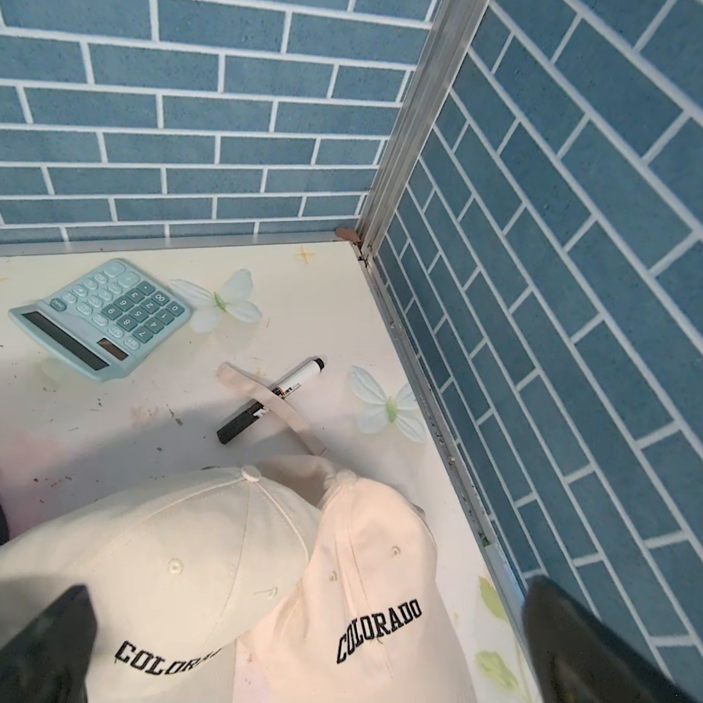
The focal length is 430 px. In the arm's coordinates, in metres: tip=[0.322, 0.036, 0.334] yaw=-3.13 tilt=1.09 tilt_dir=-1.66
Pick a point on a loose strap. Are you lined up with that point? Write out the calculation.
Loose strap: at (292, 422)
Where the gripper would land if it went straight down: (227, 656)
Gap right in the image ≈ 0.052 m
Gap up in the image ≈ 0.202 m
Image right, in the arm's axes = (cos(yaw), sin(yaw)) = (cos(-3.13), sin(-3.13)) = (-1.000, -0.012)
Image up, in the arm's axes = (-sin(yaw), cos(yaw)) = (0.012, -1.000)
Move = gap right * image right + gap up * image up = 0.052 * (-1.000, -0.012) + 0.202 * (0.012, -1.000) = (-0.050, -0.203) m
Goal = tip + move = (0.322, 0.036) + (-0.050, -0.203) = (0.272, -0.167) m
Distance to move = sqrt((-0.050)^2 + (-0.203)^2) = 0.209 m
Lined up (within 0.02 m)? 0.209 >= 0.02, so no
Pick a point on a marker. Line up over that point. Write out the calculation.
Marker: at (302, 373)
Where the gripper would land if it went straight down: (227, 656)
Gap right in the image ≈ 0.064 m
Gap up in the image ≈ 0.265 m
Image right, in the arm's axes = (cos(yaw), sin(yaw)) = (cos(-3.13), sin(-3.13)) = (-1.000, -0.012)
Image up, in the arm's axes = (-sin(yaw), cos(yaw)) = (0.012, -1.000)
Move = gap right * image right + gap up * image up = 0.064 * (-1.000, -0.012) + 0.265 * (0.012, -1.000) = (-0.061, -0.266) m
Goal = tip + move = (0.322, 0.036) + (-0.061, -0.266) = (0.261, -0.230) m
Distance to move = sqrt((-0.061)^2 + (-0.266)^2) = 0.273 m
Already lined up (within 0.02 m)? 0.273 >= 0.02, so no
